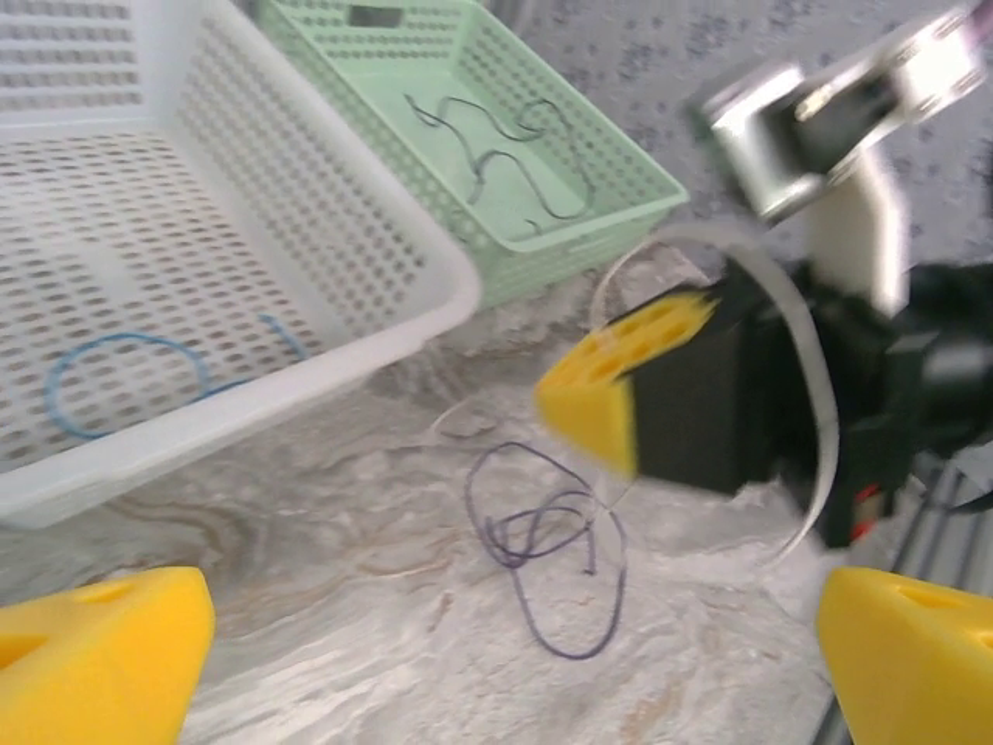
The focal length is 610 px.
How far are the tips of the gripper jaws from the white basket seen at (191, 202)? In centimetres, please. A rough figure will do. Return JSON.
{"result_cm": 42}

